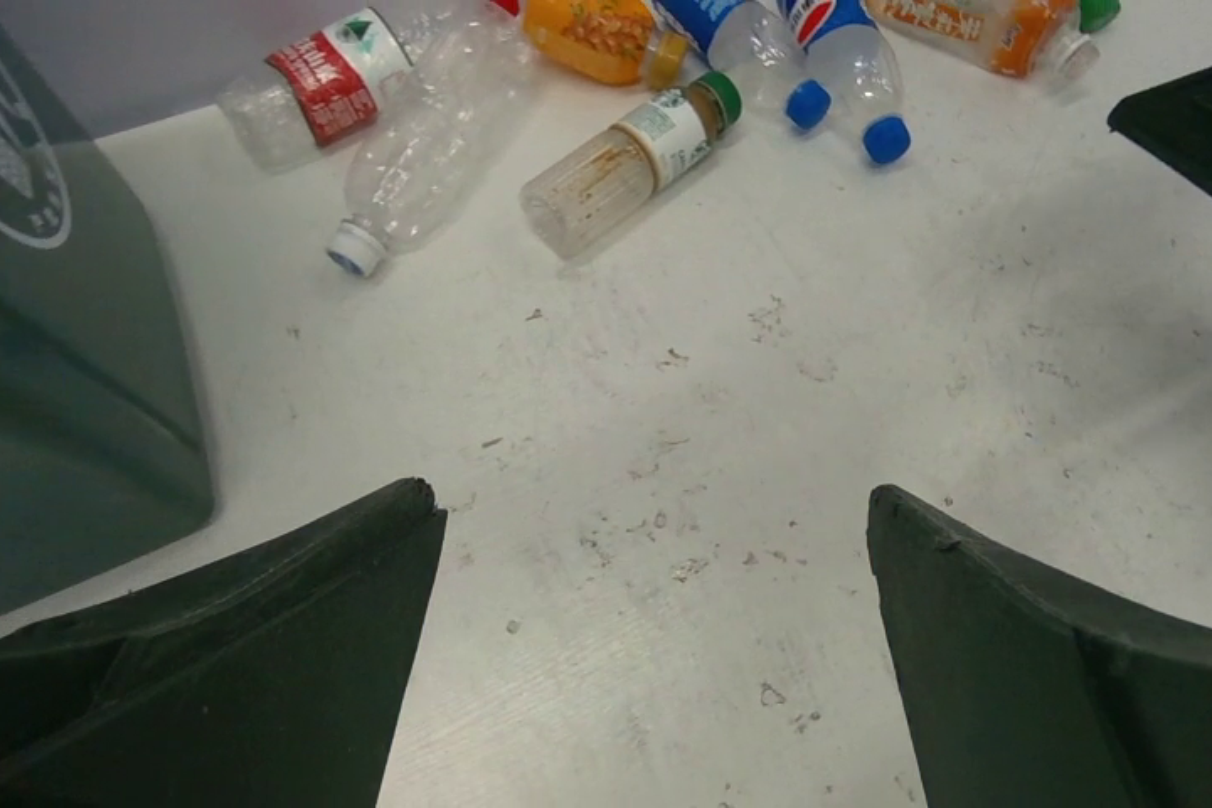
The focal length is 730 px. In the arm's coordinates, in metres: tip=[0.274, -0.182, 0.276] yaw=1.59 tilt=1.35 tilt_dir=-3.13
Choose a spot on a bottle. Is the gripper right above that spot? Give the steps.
Bottle: pixel (596, 186)
Where the gripper would land: (648, 669)
Offset right in the image ≈ -0.040 m
Offset up in the image ≈ 0.285 m
Image right, in the arm's axes = (cos(yaw), sin(yaw)) = (cos(1.59), sin(1.59)) = (-0.019, 1.000)
Image up, in the arm's axes = (-sin(yaw), cos(yaw)) = (-1.000, -0.019)
Move = offset right × image right + offset up × image up = -0.040 × (-0.019, 1.000) + 0.285 × (-1.000, -0.019) = (-0.284, -0.045) m
Target = tip + move = (0.274, -0.182) + (-0.284, -0.045) = (-0.010, -0.227) m
Distance to move = √((-0.284)² + (-0.045)²) = 0.288 m
Lined up (within 0.02 m)? 0.288 ≥ 0.02, so no
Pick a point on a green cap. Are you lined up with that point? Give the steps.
Green cap: pixel (721, 85)
Where the gripper would land: (648, 669)
Offset right in the image ≈ 0.042 m
Offset up in the image ≈ 0.378 m
Image right, in the arm's axes = (cos(yaw), sin(yaw)) = (cos(1.59), sin(1.59)) = (-0.019, 1.000)
Image up, in the arm's axes = (-sin(yaw), cos(yaw)) = (-1.000, -0.019)
Move = offset right × image right + offset up × image up = 0.042 × (-0.019, 1.000) + 0.378 × (-1.000, -0.019) = (-0.379, 0.035) m
Target = tip + move = (0.274, -0.182) + (-0.379, 0.035) = (-0.105, -0.147) m
Distance to move = √((-0.379)² + 0.035²) = 0.381 m
Lined up (within 0.02 m)? 0.381 ≥ 0.02, so no
